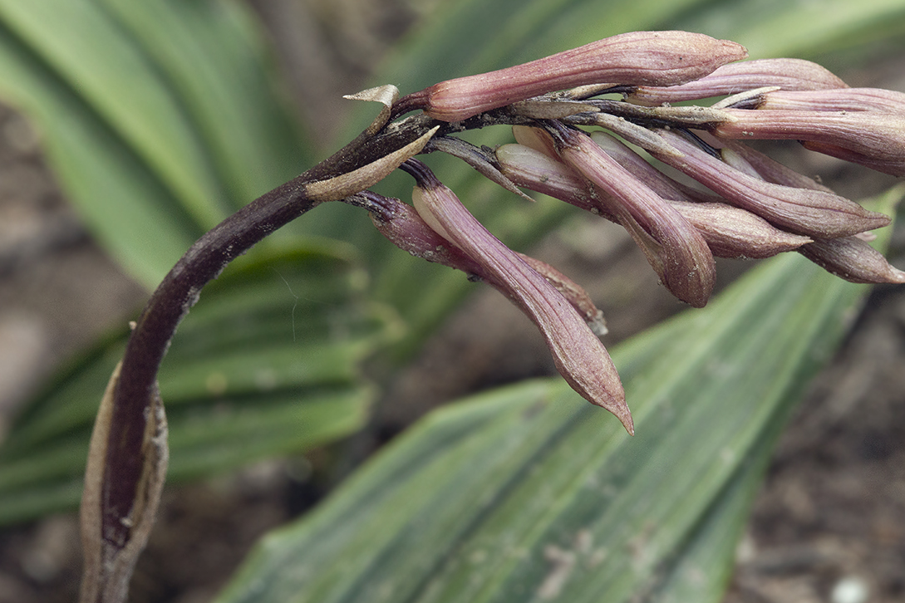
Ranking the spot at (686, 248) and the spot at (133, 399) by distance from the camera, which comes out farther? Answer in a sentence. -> The spot at (133, 399) is farther.
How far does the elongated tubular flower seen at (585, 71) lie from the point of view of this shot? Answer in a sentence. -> The elongated tubular flower seen at (585, 71) sits about 10.9 cm away.
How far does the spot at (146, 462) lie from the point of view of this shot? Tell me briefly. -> Roughly 14.2 cm from the viewpoint.
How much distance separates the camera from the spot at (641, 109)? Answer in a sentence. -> The depth is 11.2 cm.
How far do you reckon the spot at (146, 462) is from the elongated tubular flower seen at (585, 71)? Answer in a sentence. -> They're about 7.1 cm apart.
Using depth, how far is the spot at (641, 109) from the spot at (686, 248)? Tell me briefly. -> roughly 1.4 cm
